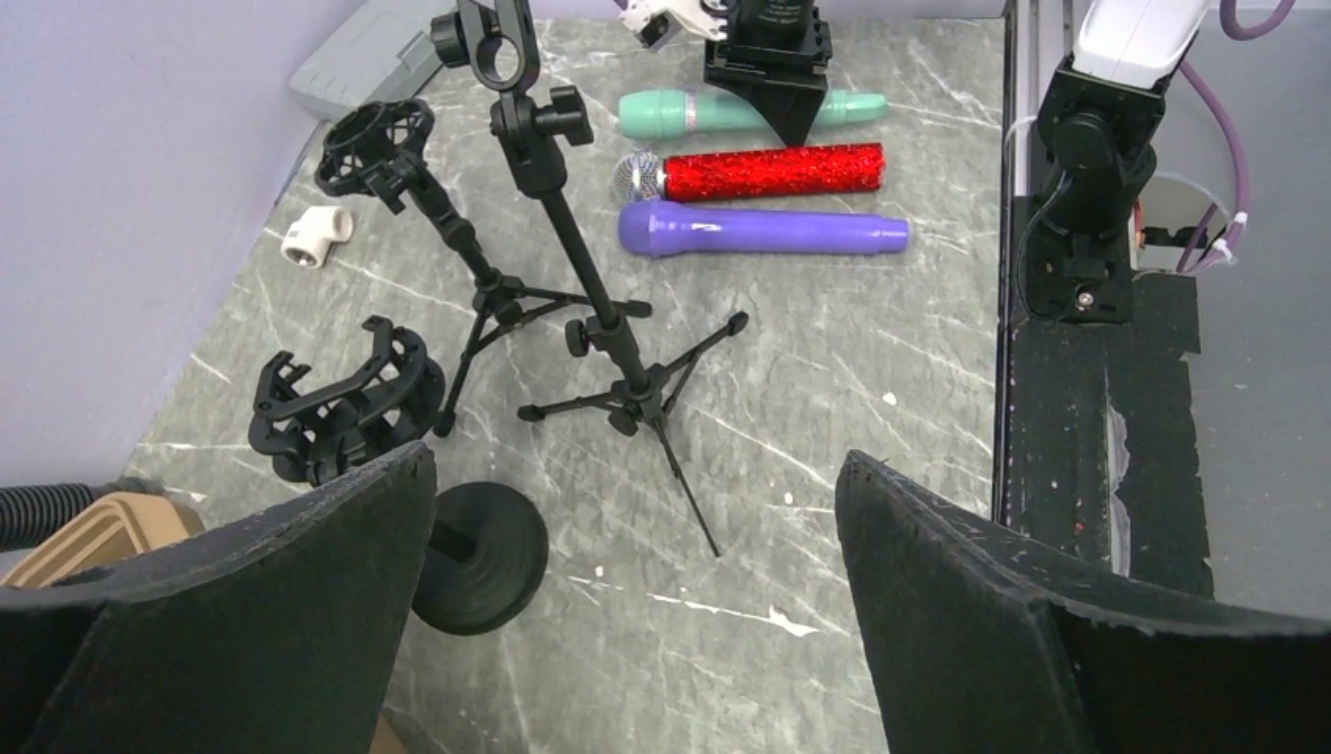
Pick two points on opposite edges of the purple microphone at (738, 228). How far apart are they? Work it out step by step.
Real span ≈ 23.3 cm
Edge pixels: (619, 228), (907, 228)
Apparent span = 907 - 619 = 288 px
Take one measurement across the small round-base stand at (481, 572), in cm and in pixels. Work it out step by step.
Real span ≈ 10.6 cm
Edge pixels: (468, 634), (501, 486)
Apparent span = √((501 - 468)² + (634 - 486)²) = 152 px
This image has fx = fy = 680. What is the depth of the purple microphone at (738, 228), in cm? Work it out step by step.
Distance from the camera = focal length × real span / apparent span = 680 × 23.3 / 288 = 55.0 cm
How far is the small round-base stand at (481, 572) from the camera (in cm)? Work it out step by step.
Distance from the camera = focal length × real span / apparent span = 680 × 10.6 / 152 = 47.4 cm
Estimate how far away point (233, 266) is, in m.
0.678
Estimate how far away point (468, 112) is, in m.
0.728
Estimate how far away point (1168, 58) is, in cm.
39.0
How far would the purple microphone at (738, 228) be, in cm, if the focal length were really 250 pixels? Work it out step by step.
Distance from the camera = focal length × real span / apparent span = 250 × 23.3 / 288 = 20.2 cm
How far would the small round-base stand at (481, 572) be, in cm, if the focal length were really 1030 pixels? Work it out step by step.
Distance from the camera = focal length × real span / apparent span = 1030 × 10.6 / 152 = 71.8 cm
